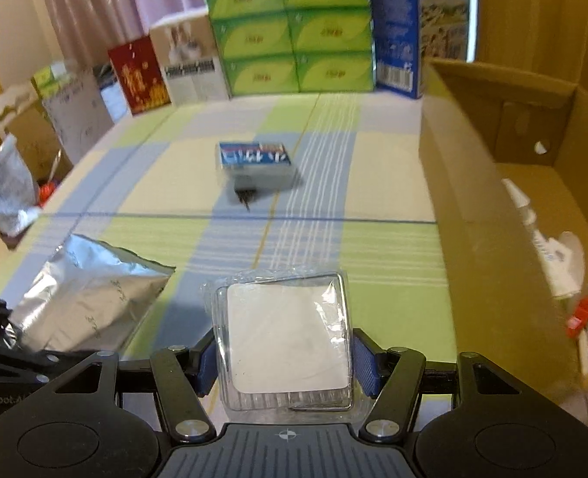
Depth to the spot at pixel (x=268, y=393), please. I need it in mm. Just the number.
116
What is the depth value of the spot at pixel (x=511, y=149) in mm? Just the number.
334
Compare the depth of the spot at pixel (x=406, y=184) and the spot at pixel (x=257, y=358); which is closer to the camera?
spot at pixel (x=257, y=358)
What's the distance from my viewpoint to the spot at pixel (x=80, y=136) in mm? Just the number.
1040
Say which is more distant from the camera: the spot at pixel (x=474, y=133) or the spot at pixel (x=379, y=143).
spot at pixel (x=379, y=143)
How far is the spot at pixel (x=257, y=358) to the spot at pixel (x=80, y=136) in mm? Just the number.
1317
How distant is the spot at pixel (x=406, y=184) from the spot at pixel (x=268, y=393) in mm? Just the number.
290
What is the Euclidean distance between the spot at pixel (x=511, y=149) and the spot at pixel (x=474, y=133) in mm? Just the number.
240
